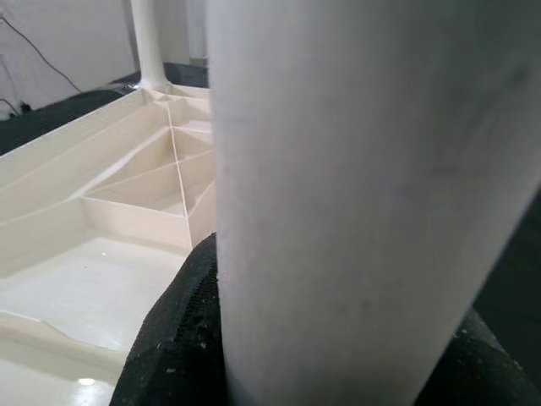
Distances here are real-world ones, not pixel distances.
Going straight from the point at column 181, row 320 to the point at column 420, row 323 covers 4.1 centimeters.
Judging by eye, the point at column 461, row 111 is 4.0 centimeters from the camera.
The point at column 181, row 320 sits 6.0 centimeters from the camera.
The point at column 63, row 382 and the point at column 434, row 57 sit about 22.5 centimeters from each other.
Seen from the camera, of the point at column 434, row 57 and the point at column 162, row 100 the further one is the point at column 162, row 100.
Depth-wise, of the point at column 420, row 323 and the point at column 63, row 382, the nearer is the point at column 420, row 323.
